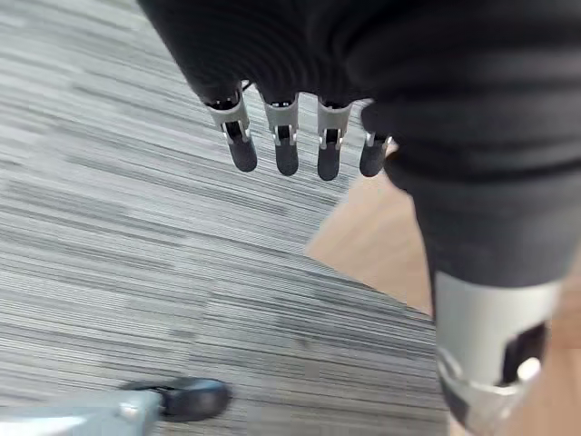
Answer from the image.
<question>Let me know the depth of the point at (295, 252). In inches, please.</question>
<answer>23.2 inches</answer>
<question>Let me know the depth of the point at (523, 351). In inches, please.</question>
<answer>2.7 inches</answer>
<question>Let me know the depth of the point at (226, 22). In inches, please.</question>
<answer>2.6 inches</answer>
<question>Let me know the depth of the point at (327, 78). In inches, please.</question>
<answer>3.0 inches</answer>
<question>Let me know the depth of the point at (41, 299). In inches, please.</question>
<answer>19.0 inches</answer>
